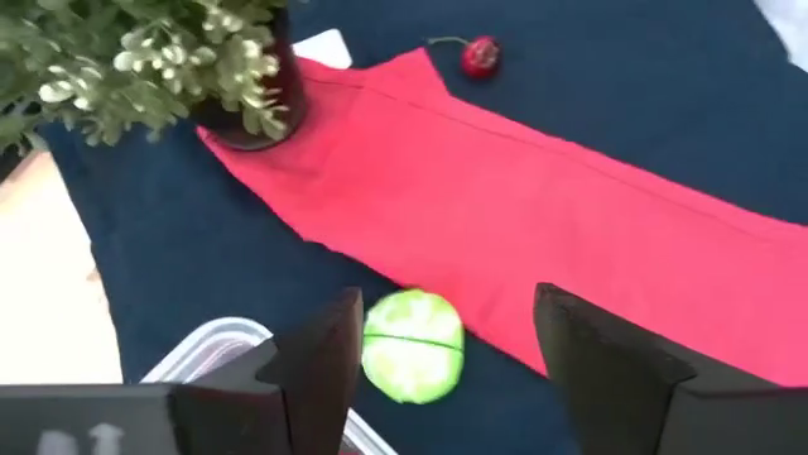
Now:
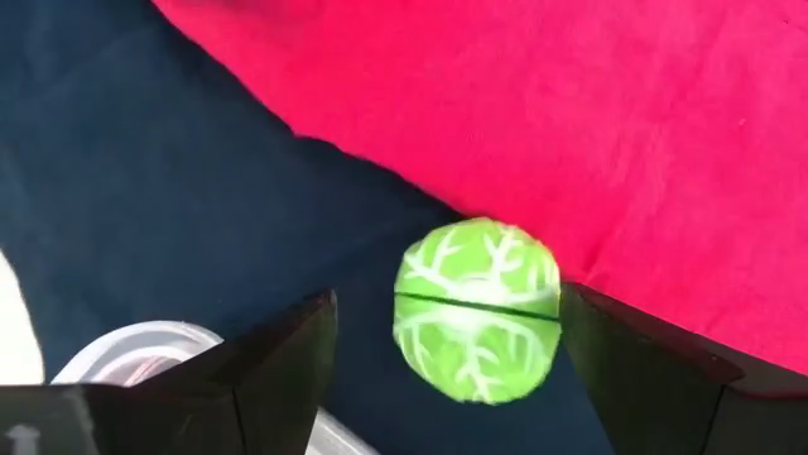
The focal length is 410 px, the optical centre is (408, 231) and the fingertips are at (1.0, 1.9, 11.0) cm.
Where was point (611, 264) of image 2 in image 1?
[498, 318]
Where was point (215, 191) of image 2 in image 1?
[250, 275]
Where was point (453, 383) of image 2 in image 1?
[396, 390]
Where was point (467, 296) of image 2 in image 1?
[402, 333]
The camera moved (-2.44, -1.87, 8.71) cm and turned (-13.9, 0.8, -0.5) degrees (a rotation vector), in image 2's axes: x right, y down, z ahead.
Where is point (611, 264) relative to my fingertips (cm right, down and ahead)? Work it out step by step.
Match in image 1: (498, 318)
Lens distortion: small
Without the rotation = (498, 318) rotated by (13.9, -0.8, 0.5) degrees = (490, 218)
Disparity in x = 490 − 611 = -121 px
Pixels from centre = 490 − 408 = 82 px
Depth = (focal length × move right − pixels from centre × move ahead) / disparity = (410 × (-2.44) − 82 × 8.71) / (-121) = (-1000.4 − 714.22) / (-121) = -1714.62 / (-121) = 14.2 cm
Right of the camera = (x − centre x) × depth / focal length = (611 − 408) × 14.2 / 410 = 7.0 cm
Down from the camera = (y − centre y) × depth / focal length = (264 − 231) × 14.2 / 410 = 1.1 cm
Offset = (right, down, depth) − fingertips = (7.0, 1.1, 14.2) − (1.0, 1.9, 11.0) = (6.0, -0.8, 3.2) cm
Would closing now pinch that exact spot? no
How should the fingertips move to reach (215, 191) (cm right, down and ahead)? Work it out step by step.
Match in image 1: (250, 275)
Lens distortion: small
Without the rotation = (250, 275) rotated by (13.9, -0.8, 0.5) degrees = (243, 174)
Disparity in x = 243 − 215 = 28 px
Pixels from centre = 243 − 408 = -165 px
Depth = (focal length × move right − pixels from centre × move ahead) / disparity = (410 × (-2.44) − (-165) × 8.71) / 28 = (-1000.4 − (-1437.15)) / 28 = 436.75 / 28 = 15.6 cm
Right of the camera = (x − centre x) × depth / focal length = (215 − 408) × 15.6 / 410 = -7.3 cm
Down from the camera = (y − centre y) × depth / focal length = (191 − 231) × 15.6 / 410 = -1.5 cm
Offset = (right, down, depth) − fingertips = (-7.3, -1.5, 15.6) − (1.0, 1.9, 11.0) = (-8.3, -3.4, 4.6) cm
Would closing now pinch that exact spot? no
